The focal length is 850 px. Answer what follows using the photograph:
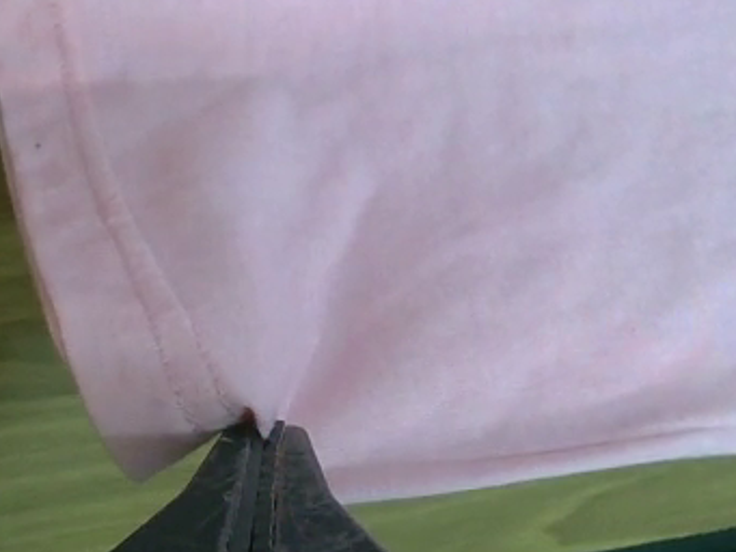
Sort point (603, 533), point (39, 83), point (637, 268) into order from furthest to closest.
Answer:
point (603, 533)
point (637, 268)
point (39, 83)

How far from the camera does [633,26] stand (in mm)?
259

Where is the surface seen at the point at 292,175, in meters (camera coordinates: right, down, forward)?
(-0.021, -0.027, 0.234)

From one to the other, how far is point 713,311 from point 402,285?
0.375 ft

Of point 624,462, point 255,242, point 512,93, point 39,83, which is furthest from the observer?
point 624,462

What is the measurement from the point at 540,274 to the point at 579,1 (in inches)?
3.13

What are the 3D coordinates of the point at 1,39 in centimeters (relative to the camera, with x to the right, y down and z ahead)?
(-9.1, -5.8, 20.6)

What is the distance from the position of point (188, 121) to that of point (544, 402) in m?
0.140

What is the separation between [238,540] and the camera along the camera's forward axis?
0.089 meters

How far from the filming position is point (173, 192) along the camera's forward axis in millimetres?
223

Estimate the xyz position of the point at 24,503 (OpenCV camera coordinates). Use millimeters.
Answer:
(-104, 69, 243)

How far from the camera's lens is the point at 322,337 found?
248 mm

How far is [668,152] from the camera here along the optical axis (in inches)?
10.86

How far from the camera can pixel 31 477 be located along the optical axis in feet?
0.794

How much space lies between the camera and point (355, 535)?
3.58 inches

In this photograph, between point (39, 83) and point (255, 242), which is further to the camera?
point (255, 242)

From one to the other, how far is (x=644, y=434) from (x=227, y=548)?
0.240m

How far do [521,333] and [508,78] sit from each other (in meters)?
0.076

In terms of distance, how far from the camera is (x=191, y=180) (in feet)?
0.735

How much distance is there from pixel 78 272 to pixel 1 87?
5.0 cm

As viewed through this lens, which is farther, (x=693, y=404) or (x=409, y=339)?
(x=693, y=404)

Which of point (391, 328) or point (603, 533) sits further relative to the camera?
point (603, 533)

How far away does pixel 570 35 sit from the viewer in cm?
25.3
